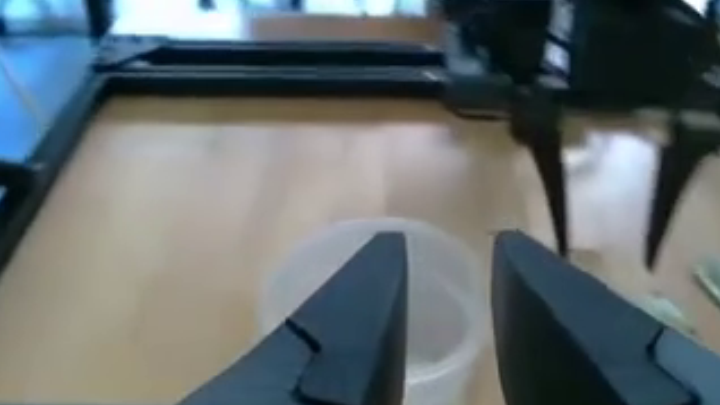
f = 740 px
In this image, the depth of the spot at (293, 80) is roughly 627mm.
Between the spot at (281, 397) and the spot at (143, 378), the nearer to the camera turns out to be the spot at (281, 397).
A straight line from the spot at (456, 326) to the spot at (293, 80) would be 334mm long.
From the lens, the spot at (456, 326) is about 356mm away.
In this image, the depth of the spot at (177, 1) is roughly 2777mm.
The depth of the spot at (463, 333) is 345mm.
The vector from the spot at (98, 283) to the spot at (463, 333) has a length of 236mm.
